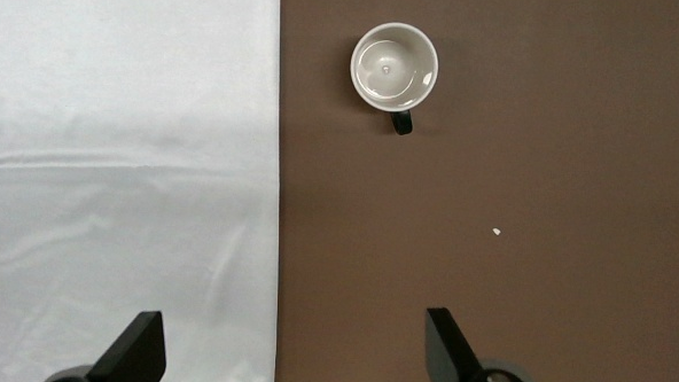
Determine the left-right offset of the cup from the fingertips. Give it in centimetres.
right 10.3
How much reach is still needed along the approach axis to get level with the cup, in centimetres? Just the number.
41.3
